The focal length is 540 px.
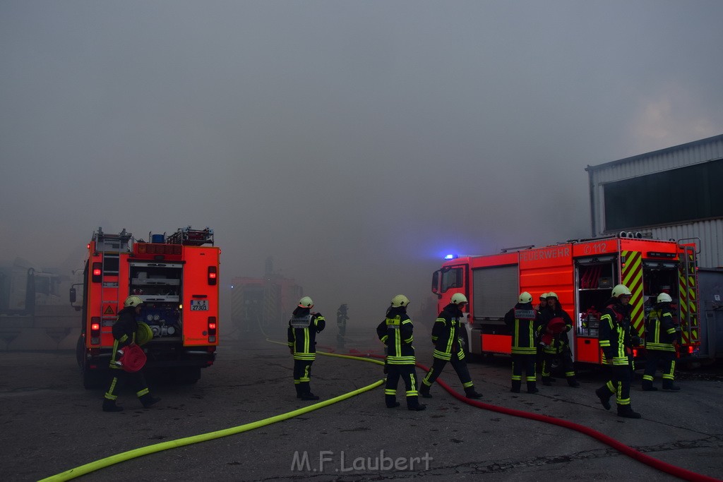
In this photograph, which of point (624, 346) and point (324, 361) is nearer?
point (624, 346)

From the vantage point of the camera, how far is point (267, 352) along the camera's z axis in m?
17.2

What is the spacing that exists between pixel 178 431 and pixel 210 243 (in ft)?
14.6

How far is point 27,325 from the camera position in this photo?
1847cm

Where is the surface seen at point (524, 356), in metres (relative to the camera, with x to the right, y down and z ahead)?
(2.66, 1.88, 8.91)

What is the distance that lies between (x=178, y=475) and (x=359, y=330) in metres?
26.1

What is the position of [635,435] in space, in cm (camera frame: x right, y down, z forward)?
(301, 214, 598)

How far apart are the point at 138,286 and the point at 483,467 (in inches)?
281

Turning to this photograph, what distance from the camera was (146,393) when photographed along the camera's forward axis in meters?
7.89

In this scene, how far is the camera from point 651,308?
414 inches

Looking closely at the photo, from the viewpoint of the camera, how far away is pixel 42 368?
515 inches

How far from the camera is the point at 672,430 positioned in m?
6.27

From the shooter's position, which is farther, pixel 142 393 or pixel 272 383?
pixel 272 383

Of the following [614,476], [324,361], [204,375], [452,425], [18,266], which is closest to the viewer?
[614,476]

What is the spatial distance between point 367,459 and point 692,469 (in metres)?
2.84

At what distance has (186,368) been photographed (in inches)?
394

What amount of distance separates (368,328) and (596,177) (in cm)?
1860

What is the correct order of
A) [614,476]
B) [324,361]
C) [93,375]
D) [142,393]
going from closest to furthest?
[614,476]
[142,393]
[93,375]
[324,361]

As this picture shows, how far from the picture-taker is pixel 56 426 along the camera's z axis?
664cm

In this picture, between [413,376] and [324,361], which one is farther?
[324,361]

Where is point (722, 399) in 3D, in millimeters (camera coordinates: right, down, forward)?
(5481, 2400, 8266)

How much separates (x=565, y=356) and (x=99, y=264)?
26.7 feet

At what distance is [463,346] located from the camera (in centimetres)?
1338
